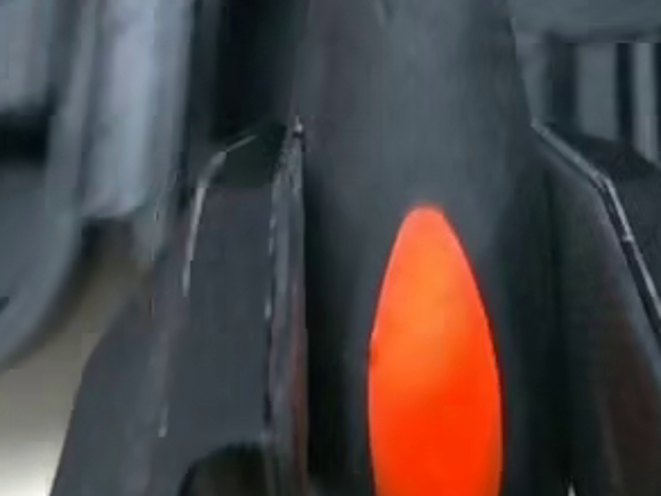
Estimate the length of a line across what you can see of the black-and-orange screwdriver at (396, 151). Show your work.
Real span ≈ 2.0 cm
Opposite edges: (307, 153), (536, 148)
Span in the image = √((536 − 307)² + (153 − 148)²) = 229 px
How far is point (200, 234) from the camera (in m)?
0.067
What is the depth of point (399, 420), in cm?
6.9
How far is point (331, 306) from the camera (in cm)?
7.4
